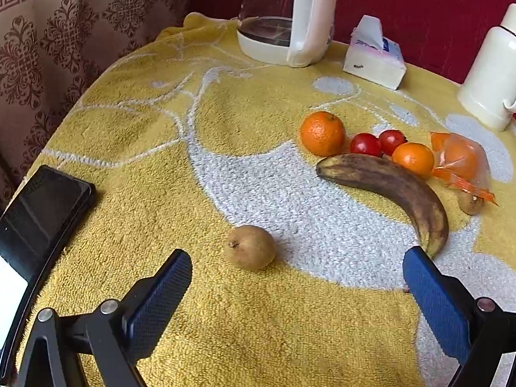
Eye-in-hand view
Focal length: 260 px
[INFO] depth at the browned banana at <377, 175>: 0.200 m.
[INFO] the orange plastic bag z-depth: 0.209 m.
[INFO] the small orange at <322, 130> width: 0.039 m.
